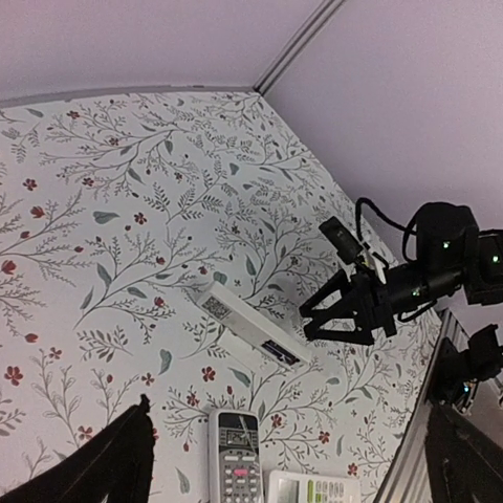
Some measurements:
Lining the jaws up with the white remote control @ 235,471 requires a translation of 5.2 centimeters to the left and 23.1 centimeters down.
